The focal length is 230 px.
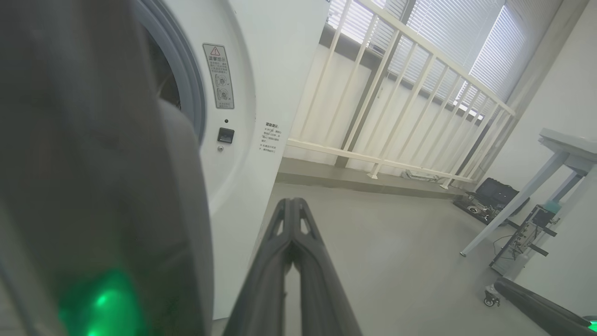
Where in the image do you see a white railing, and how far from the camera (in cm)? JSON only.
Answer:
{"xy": [396, 93], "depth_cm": 161.1}

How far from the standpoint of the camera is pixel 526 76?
2213 millimetres

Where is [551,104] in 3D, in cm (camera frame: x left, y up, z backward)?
(-245.5, 75.1, -208.5)

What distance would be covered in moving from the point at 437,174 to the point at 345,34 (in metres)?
1.655

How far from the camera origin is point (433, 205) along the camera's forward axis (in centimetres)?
200.3

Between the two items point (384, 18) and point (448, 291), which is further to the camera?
point (384, 18)

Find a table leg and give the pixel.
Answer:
(513,205)

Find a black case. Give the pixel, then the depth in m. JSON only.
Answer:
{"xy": [494, 195], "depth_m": 2.236}

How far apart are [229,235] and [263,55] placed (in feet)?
0.989

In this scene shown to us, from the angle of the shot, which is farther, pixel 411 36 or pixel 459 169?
pixel 459 169

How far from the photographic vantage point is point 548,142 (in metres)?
1.018

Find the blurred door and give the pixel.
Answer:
(93,186)

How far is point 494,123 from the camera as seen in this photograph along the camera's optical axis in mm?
2276

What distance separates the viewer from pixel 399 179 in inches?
79.86

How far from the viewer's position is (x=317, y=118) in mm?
1486

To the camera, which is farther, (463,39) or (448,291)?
(463,39)

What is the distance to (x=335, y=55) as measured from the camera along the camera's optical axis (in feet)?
4.391

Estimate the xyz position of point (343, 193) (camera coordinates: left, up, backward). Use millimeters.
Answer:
(-297, -89, -1560)

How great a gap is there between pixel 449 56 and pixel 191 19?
2.124 m

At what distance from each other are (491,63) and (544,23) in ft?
2.492

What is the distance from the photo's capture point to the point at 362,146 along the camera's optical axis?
1.747 m
